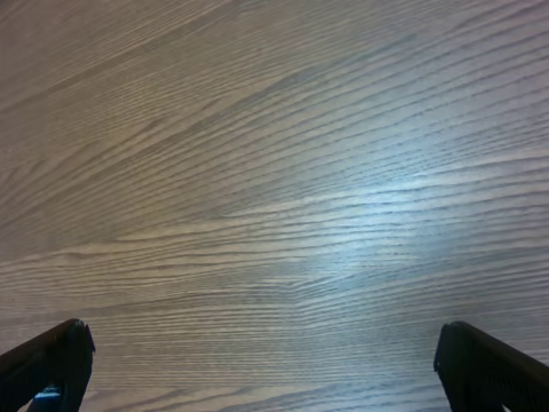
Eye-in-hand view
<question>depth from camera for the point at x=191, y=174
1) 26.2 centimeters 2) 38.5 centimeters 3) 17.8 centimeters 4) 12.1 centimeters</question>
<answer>2</answer>
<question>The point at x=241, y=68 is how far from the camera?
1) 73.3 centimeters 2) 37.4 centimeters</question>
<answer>2</answer>
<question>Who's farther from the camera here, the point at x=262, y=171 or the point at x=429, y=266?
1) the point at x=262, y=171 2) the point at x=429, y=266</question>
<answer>1</answer>
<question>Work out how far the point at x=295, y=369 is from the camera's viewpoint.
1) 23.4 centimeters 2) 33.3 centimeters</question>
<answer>2</answer>
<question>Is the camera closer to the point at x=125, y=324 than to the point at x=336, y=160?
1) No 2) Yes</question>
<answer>1</answer>
